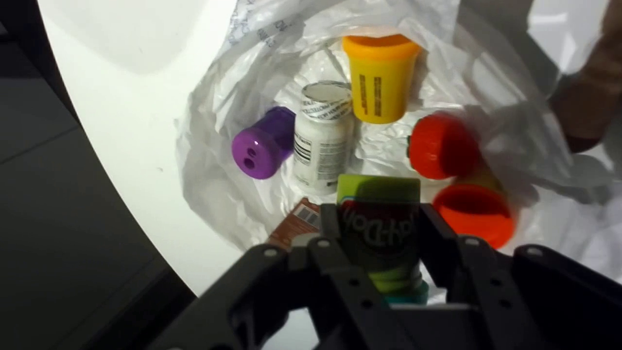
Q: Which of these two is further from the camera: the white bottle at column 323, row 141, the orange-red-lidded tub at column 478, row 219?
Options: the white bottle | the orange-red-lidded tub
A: the white bottle
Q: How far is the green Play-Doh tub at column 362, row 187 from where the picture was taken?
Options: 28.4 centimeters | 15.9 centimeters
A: 15.9 centimeters
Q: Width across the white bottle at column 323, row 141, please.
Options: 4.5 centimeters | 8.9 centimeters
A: 4.5 centimeters
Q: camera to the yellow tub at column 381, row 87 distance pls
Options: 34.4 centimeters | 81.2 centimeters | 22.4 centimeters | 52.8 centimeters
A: 22.4 centimeters
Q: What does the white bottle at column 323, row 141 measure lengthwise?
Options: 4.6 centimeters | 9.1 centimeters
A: 9.1 centimeters
